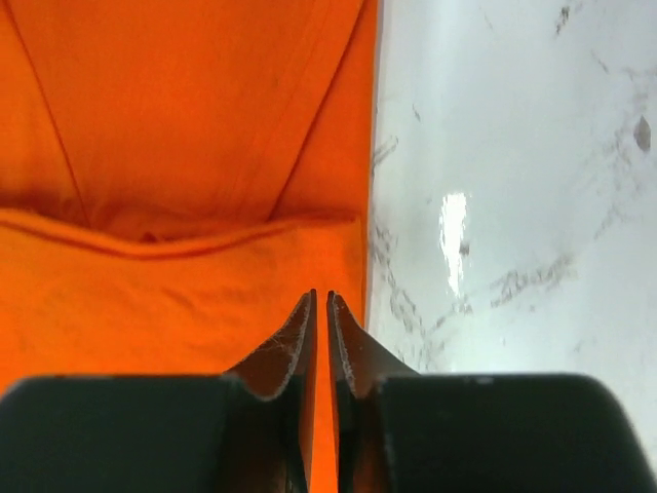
Operator: distance left right from fingers to the orange cloth at pixel (x=186, y=139)?
Robot: 6 centimeters to the left
Operator: How far does the arm still need to advance before the fingertips are even with the orange cloth at pixel (x=186, y=139)?
Robot: 7 centimeters
